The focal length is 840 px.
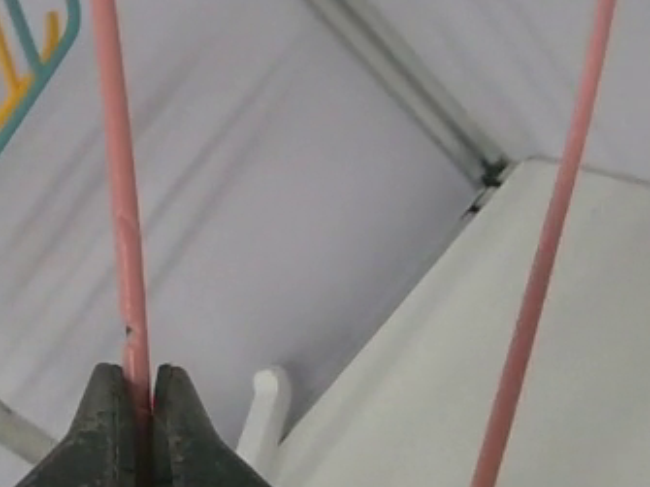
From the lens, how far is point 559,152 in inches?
28.12

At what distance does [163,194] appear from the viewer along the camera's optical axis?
0.705m

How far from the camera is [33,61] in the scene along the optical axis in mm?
622

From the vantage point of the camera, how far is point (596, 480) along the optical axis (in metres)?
0.524

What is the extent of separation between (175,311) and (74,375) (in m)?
0.106

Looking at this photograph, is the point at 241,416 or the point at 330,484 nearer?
the point at 330,484

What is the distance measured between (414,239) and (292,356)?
16.0 centimetres

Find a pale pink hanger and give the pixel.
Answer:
[115, 146]

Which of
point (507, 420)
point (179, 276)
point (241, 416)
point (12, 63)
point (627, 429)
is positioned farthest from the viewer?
point (241, 416)

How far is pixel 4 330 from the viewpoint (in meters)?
0.671

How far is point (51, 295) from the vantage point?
683 mm

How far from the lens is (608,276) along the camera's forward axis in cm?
62.0

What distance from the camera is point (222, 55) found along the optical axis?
0.697 metres

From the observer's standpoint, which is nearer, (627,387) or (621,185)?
(627,387)

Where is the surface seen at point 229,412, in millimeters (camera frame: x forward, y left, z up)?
(788, 93, -161)

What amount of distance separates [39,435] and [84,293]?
173mm

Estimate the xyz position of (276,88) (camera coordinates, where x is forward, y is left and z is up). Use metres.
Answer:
(0.726, 0.045, 0.132)

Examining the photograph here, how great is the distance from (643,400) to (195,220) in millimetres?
370
